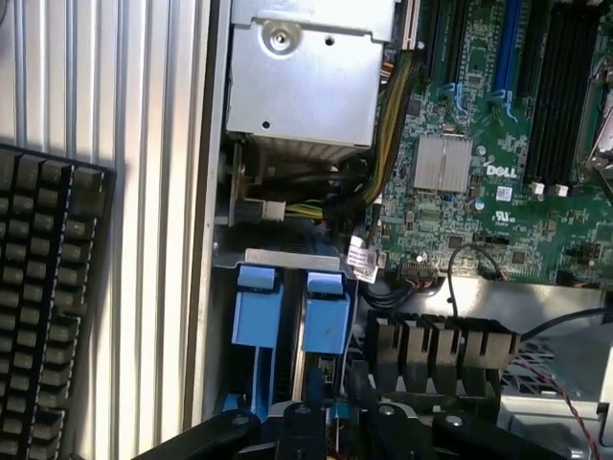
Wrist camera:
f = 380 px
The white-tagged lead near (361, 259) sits 25.4 centimeters from the camera.
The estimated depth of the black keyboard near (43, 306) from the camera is 29.7 centimeters.
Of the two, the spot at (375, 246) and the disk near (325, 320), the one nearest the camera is the disk near (325, 320).
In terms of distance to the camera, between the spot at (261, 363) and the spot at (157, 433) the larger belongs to the spot at (157, 433).
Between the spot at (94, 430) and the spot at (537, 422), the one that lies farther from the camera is the spot at (94, 430).
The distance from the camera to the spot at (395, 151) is 23.2 centimeters.
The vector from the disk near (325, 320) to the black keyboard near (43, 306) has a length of 24.9 centimeters.
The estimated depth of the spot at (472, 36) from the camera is 29.5 centimeters.
